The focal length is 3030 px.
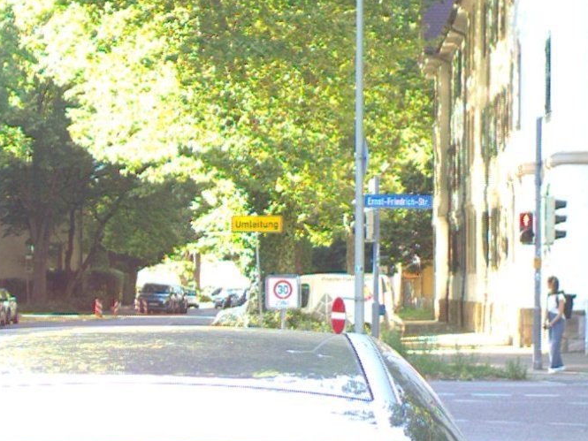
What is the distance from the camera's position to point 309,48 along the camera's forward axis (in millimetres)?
62687

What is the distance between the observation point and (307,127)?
64.4 m

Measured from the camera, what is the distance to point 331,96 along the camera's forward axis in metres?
67.3

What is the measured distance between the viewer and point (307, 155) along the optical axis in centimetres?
6252

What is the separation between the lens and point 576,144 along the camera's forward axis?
6151 centimetres

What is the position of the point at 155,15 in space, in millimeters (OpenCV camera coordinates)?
(-3209, -4693, 69940)

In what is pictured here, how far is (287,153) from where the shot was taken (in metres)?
62.8

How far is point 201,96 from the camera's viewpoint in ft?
249

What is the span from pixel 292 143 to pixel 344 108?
2553 millimetres

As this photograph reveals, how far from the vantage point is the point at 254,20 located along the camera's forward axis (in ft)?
215

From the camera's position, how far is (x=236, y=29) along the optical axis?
209ft

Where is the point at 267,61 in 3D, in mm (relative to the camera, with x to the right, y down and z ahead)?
(-547, -3282, 63176)

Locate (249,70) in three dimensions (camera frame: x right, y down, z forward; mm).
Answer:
(-924, -3108, 63298)
